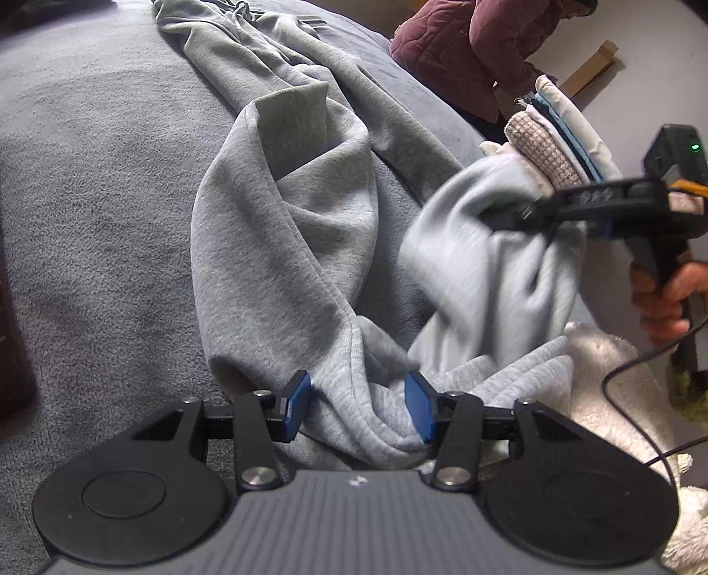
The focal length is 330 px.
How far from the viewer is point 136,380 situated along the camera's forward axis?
0.407 feet

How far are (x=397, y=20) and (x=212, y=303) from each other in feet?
6.629

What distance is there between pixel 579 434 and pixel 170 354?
0.166 metres

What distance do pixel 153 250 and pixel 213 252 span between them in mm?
44

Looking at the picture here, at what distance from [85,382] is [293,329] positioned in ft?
0.343

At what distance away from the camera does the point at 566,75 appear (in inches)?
50.08

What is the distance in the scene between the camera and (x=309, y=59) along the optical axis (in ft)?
1.129

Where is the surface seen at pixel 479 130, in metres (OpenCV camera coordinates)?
(0.338, -0.480, 0.796)

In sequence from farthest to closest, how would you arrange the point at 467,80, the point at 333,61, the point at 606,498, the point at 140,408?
the point at 467,80
the point at 333,61
the point at 140,408
the point at 606,498

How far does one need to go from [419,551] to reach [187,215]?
200 mm

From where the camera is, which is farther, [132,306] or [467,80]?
[467,80]

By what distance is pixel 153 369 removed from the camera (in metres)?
0.132

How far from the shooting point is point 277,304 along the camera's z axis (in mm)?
149

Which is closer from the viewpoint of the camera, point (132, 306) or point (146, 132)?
point (132, 306)

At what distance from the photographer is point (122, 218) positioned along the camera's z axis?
5.81 inches

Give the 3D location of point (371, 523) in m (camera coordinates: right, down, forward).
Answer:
(0.002, 0.039, 0.048)

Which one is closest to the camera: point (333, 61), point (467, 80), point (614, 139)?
point (333, 61)

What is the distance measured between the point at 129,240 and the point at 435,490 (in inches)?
7.14

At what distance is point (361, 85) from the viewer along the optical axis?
1.078ft

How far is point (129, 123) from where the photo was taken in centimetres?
16.9

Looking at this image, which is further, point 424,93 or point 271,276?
point 424,93

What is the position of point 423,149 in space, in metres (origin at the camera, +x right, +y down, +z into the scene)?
(0.071, -0.168, 0.335)

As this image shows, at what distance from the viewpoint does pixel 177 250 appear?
0.542 ft
